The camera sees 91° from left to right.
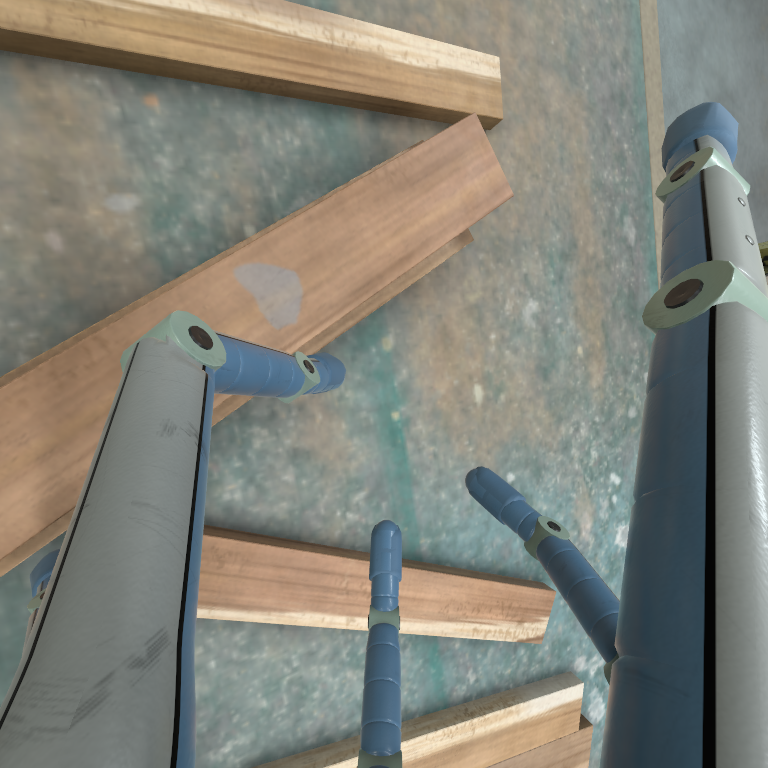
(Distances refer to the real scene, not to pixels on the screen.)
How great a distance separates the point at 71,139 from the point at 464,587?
0.485 metres

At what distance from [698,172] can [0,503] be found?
270mm

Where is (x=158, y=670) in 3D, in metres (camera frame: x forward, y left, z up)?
(0.035, 0.021, -0.027)

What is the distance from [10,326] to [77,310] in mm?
37

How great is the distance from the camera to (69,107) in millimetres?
249

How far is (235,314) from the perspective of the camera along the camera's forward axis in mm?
200

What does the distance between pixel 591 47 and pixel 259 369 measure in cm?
58.4

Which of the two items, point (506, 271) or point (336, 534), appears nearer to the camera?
point (336, 534)

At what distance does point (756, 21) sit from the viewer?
1.988 metres

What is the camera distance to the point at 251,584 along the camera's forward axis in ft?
0.962

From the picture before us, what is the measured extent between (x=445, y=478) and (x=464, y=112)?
35.2cm

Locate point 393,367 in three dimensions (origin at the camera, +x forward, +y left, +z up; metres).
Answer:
(0.355, -0.009, 0.016)

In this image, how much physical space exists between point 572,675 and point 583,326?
43.5 centimetres

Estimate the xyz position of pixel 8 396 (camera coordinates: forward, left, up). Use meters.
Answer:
(0.164, 0.165, -0.005)

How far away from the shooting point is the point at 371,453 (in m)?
0.350

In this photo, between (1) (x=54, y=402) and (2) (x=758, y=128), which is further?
(2) (x=758, y=128)

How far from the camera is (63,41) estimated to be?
0.762 feet

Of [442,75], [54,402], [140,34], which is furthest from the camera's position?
[442,75]

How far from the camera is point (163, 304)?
0.186 meters

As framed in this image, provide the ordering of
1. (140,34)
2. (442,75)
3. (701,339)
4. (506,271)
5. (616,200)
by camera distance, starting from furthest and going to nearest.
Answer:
(616,200) → (506,271) → (442,75) → (140,34) → (701,339)

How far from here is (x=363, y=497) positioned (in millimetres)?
349

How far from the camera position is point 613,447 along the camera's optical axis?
0.488 metres

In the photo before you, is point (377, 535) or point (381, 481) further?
point (381, 481)
